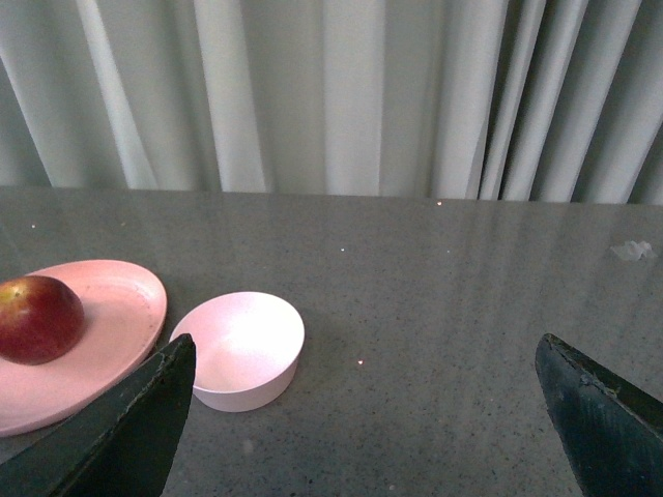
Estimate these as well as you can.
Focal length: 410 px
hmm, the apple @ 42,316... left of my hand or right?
Left.

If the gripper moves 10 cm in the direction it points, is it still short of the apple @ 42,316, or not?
Yes.

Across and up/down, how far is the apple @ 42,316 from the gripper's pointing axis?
27.4 cm to the left; 16.9 cm down.

